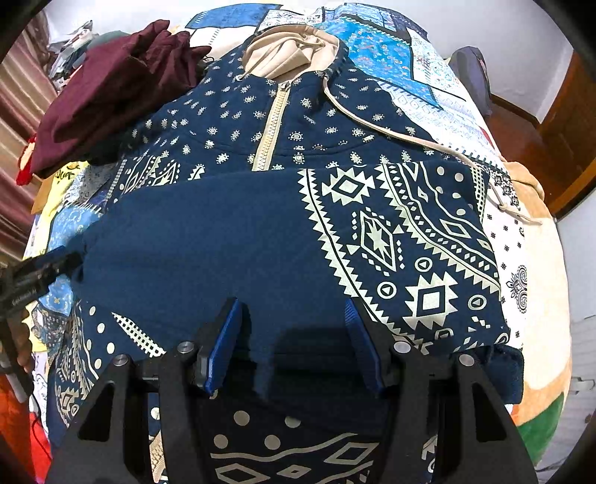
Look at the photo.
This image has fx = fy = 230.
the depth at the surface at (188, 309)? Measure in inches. 5in
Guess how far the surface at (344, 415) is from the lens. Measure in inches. 3in
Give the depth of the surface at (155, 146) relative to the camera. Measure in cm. 22cm
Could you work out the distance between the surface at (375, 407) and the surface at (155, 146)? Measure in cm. 31cm
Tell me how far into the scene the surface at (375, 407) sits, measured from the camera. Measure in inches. 3in
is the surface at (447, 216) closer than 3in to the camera nope
